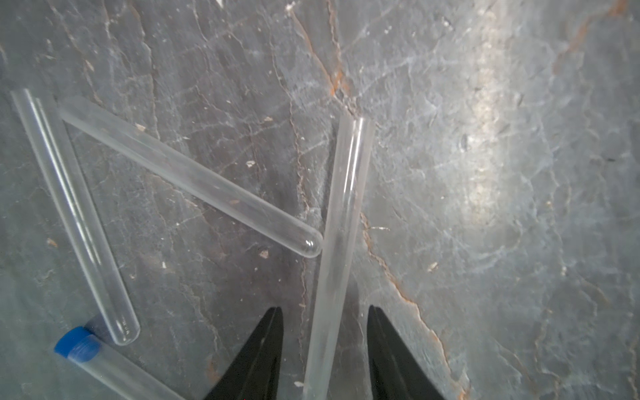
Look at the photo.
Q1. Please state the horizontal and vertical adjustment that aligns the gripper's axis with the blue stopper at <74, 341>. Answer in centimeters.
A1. 17 cm to the left, then 6 cm down.

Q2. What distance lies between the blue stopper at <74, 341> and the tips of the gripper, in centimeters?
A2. About 18 cm.

